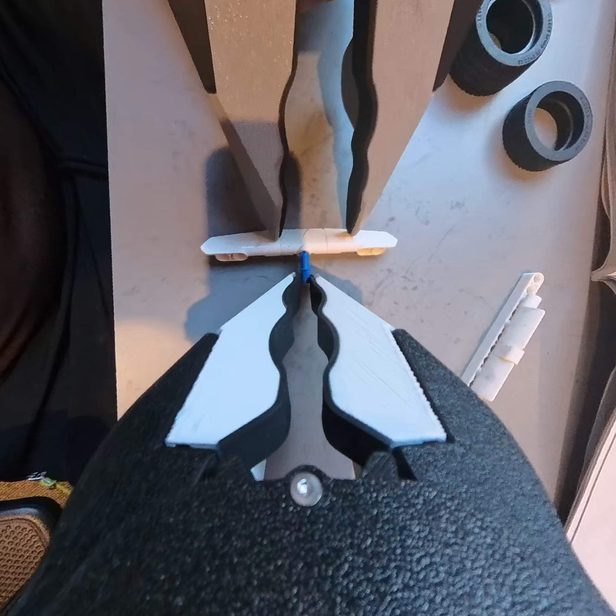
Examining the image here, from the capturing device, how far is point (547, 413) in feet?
0.598

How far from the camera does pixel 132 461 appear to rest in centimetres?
6.0

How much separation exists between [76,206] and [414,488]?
0.289 meters

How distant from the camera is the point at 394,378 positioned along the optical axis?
7.9cm

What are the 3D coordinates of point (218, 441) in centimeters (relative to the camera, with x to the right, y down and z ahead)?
(-2.0, 3.0, 6.3)

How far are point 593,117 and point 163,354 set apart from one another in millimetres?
283

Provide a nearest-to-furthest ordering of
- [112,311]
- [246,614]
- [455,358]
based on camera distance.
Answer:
[246,614] < [455,358] < [112,311]

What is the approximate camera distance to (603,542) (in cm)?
19.0

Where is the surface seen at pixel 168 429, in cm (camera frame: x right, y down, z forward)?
(-3.2, 2.8, 6.6)

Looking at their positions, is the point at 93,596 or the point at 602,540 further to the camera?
the point at 602,540

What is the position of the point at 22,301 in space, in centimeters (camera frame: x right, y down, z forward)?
(-20.3, -0.4, 20.4)

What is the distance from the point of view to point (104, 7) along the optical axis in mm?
132

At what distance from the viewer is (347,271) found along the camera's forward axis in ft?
0.520

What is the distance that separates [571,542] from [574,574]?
217 millimetres

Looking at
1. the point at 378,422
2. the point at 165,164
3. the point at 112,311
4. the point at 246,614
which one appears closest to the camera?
the point at 246,614

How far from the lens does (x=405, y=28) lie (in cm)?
8.7

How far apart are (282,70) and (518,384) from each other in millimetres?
205

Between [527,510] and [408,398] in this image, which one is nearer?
[527,510]

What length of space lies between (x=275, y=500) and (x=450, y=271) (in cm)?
15.6

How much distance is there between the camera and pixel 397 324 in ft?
0.540

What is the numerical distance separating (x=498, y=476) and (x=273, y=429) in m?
0.049

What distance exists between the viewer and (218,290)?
0.150 meters

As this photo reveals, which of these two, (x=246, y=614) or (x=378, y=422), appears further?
(x=378, y=422)
